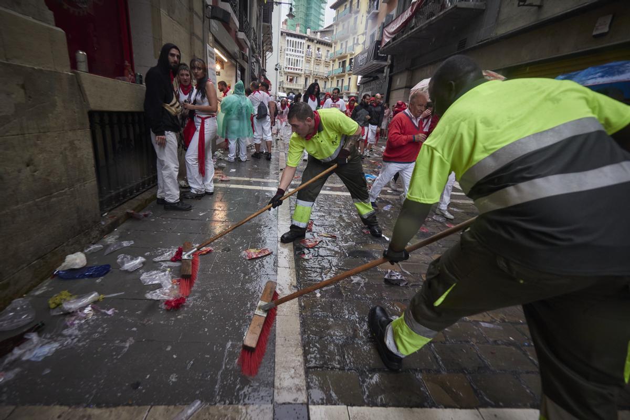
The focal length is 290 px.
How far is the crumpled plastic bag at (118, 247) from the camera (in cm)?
323.4
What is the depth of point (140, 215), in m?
3.992
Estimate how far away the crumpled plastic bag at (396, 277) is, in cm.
304.5
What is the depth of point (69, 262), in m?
2.740
